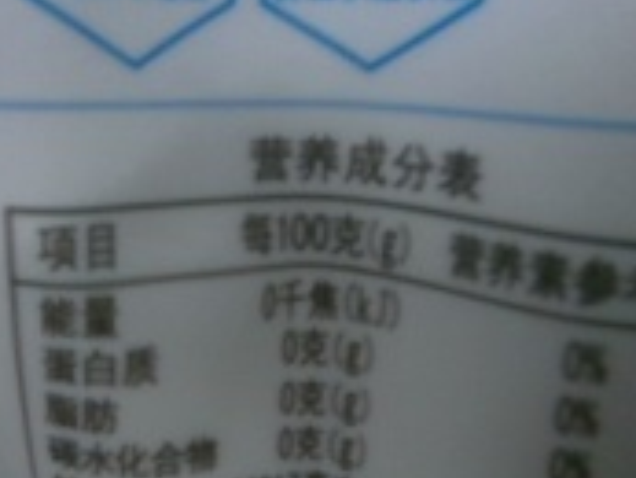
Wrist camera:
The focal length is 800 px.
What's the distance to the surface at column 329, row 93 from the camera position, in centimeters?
4.7 cm
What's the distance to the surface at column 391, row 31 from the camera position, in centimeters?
4.5 cm
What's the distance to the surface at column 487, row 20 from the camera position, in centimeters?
4.4 cm
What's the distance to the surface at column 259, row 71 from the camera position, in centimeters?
4.6 cm
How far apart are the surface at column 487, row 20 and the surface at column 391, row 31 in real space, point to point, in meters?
0.005 m
